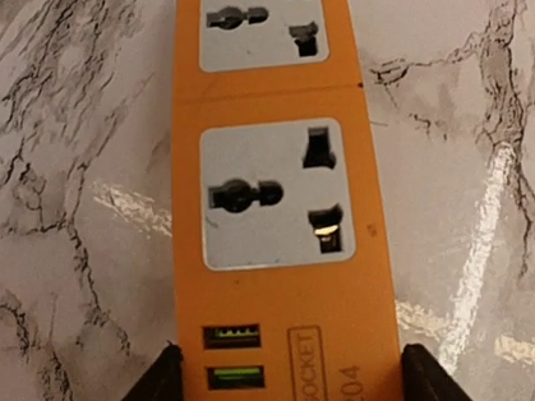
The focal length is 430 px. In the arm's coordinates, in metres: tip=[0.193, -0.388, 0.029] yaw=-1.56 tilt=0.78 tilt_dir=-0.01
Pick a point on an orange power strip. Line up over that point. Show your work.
Orange power strip: at (289, 330)
Spot straight below the gripper: (296, 368)
Offset right in the picture ≈ -0.001 m
Offset up in the picture ≈ 0.011 m
Picture right, in the arm's axes = (cos(yaw), sin(yaw)) = (cos(-1.56), sin(-1.56)) = (0.011, -1.000)
Picture up, in the arm's axes = (-sin(yaw), cos(yaw)) = (1.000, 0.011)
Move = offset right · picture right + offset up · picture up = -0.001 · (0.011, -1.000) + 0.011 · (1.000, 0.011) = (0.011, 0.001) m
Goal = tip + move = (0.193, -0.388) + (0.011, 0.001) = (0.204, -0.387) m
Distance to move = √(0.011² + 0.001²) = 0.011 m
Already lined up (within 0.02 m)? 0.011 < 0.02, so yes
